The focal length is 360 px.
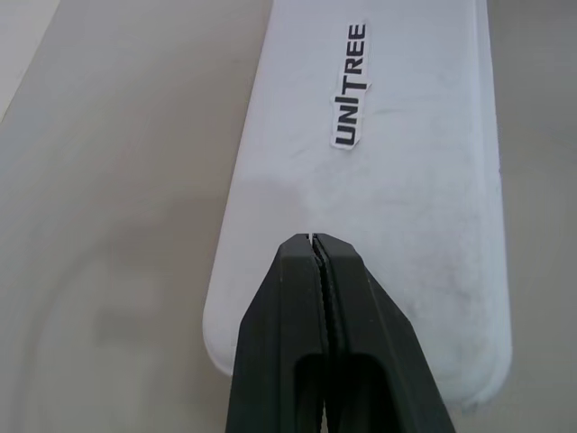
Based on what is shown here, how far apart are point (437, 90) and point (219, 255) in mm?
84

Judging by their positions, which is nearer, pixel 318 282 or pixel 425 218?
pixel 318 282

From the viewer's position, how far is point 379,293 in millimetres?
70

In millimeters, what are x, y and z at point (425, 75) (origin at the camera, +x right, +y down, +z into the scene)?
(43, -45, 111)

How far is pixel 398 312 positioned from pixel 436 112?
0.219 ft

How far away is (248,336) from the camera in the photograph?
6.2 cm

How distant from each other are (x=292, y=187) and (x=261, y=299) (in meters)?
0.05

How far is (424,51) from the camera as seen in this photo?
0.11 m

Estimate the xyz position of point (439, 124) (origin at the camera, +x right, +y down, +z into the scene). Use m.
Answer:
(0.044, -0.028, 0.104)

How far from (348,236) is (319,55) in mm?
68

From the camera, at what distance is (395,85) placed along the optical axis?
11.3cm

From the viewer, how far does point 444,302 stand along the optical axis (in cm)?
8.5

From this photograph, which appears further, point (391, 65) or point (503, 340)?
point (391, 65)

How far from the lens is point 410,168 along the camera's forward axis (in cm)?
10.2

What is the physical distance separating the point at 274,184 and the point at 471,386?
7.6 centimetres

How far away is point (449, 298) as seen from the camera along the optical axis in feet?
0.28

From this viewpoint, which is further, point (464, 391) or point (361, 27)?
point (361, 27)

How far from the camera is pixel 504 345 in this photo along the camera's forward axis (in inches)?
3.11

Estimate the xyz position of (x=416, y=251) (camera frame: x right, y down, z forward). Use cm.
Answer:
(3.3, 0.9, 9.2)

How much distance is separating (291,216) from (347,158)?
0.99 inches

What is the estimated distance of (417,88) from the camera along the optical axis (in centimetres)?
11.0
